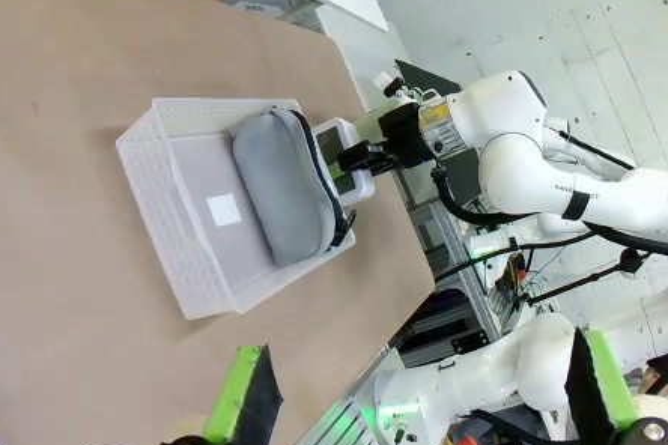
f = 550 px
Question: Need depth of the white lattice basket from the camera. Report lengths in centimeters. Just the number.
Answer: 47.6

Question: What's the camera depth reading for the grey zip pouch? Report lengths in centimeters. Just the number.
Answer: 65.3

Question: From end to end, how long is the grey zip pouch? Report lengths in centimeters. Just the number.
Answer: 18.7

